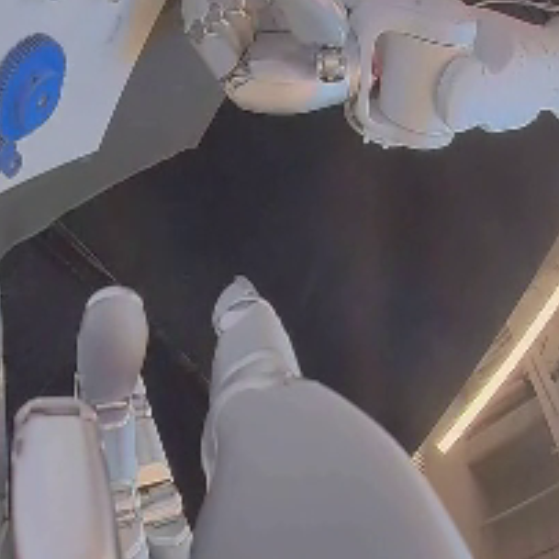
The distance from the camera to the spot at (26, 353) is 65 cm.
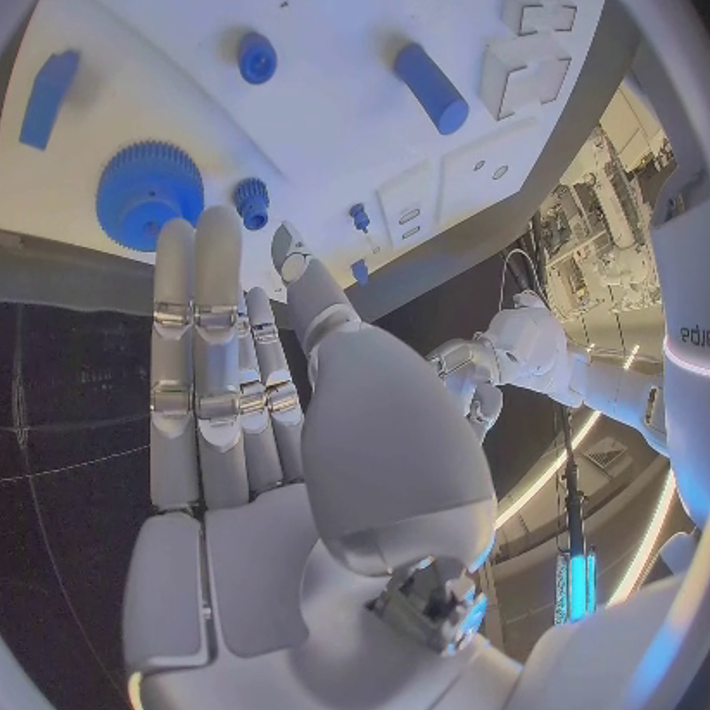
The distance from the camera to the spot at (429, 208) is 23 cm.
